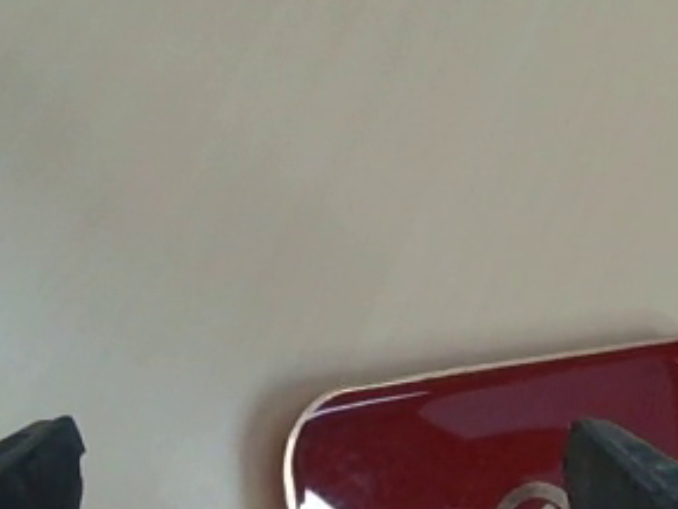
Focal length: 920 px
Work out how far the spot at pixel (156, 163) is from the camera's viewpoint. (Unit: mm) 330
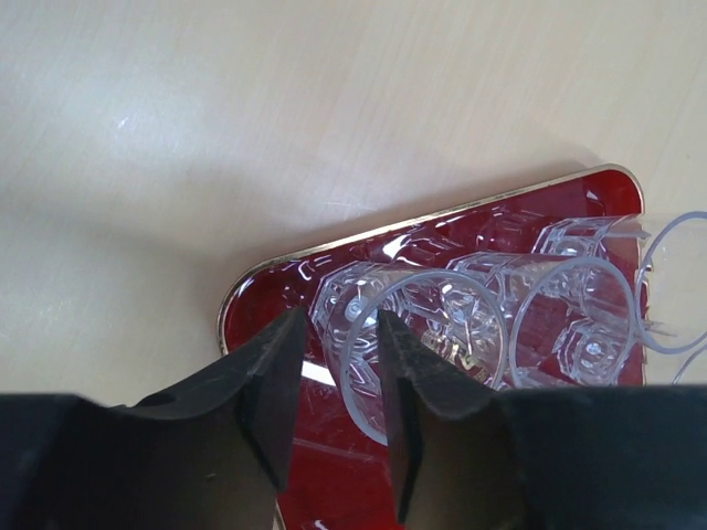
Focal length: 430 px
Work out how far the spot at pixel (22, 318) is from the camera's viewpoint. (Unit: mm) 163
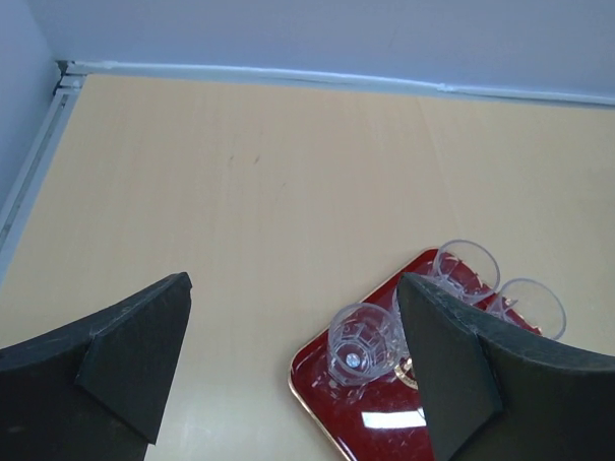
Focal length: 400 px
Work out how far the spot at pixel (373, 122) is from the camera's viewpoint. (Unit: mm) 586
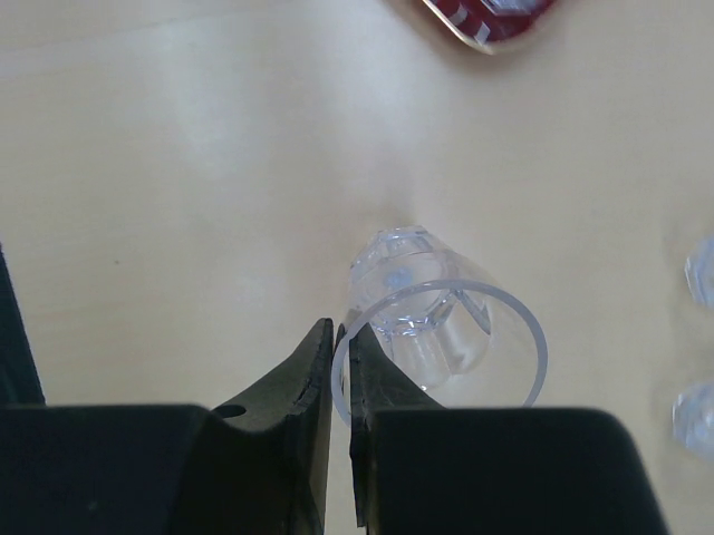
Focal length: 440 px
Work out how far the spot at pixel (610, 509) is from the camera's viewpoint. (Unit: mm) 29
